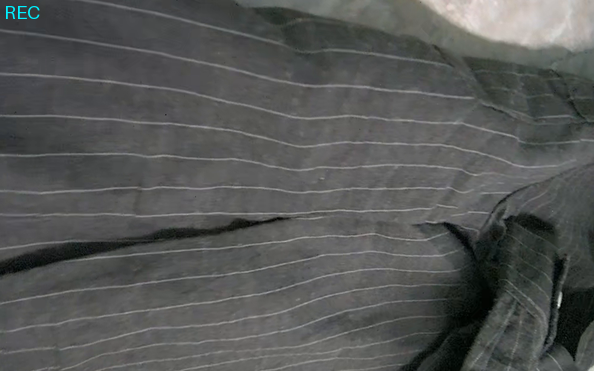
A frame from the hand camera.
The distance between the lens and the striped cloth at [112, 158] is 0.16 m.
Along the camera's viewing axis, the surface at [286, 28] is 0.16 m out.
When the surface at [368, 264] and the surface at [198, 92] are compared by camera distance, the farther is the surface at [368, 264].
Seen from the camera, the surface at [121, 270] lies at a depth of 0.17 m.
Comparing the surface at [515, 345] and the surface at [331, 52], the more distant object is the surface at [515, 345].
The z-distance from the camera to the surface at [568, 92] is 0.23 m.
